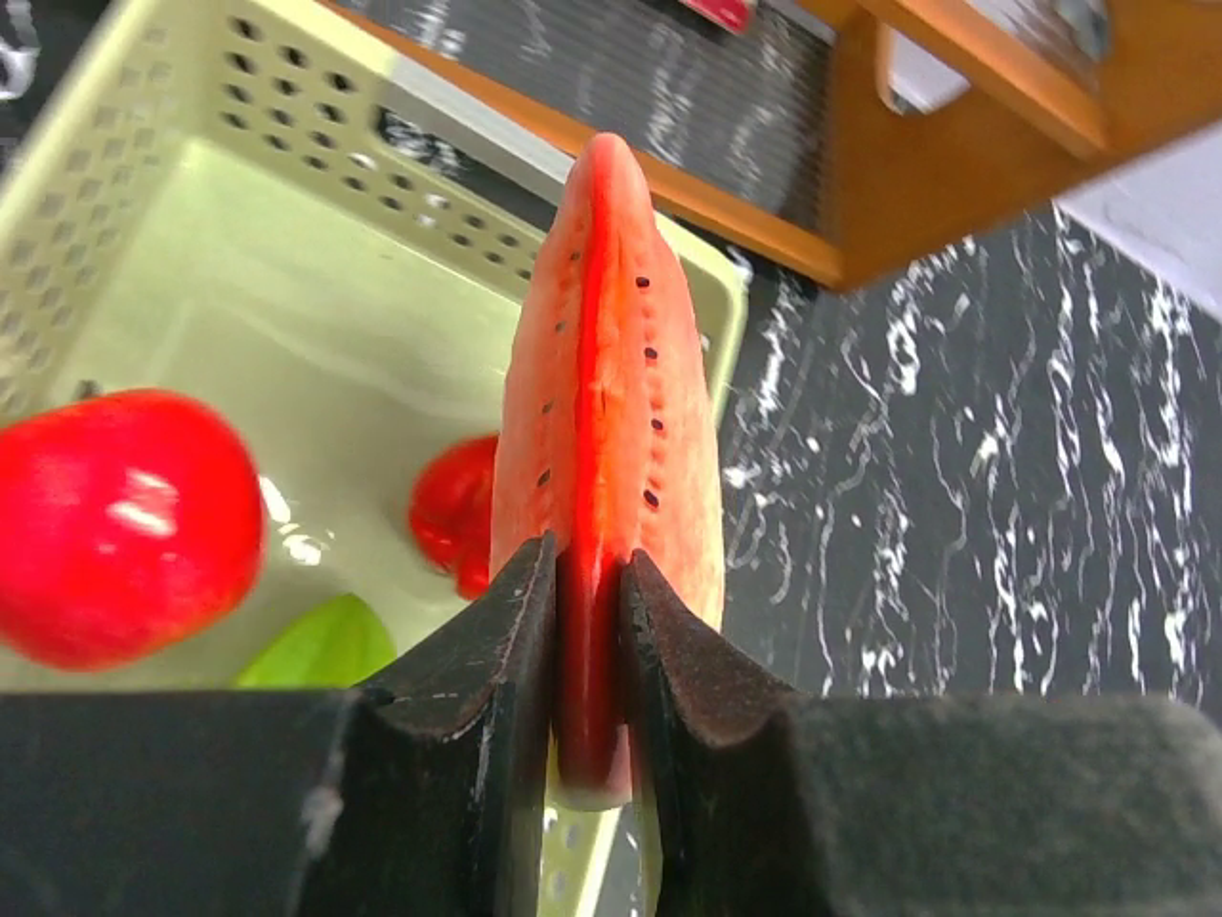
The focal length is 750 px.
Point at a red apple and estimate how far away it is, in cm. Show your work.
Position in the image: (128, 488)
Opposite edges: (131, 390), (131, 660)
Apparent size = 660 − 390 = 270 px
True size ≈ 7.2 cm
Distance from the camera = focal length × true size / apparent size = 750 × 7.2 / 270 = 20.0 cm
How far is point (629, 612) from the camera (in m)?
0.106
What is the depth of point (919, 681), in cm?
40.9
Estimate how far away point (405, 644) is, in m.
0.283
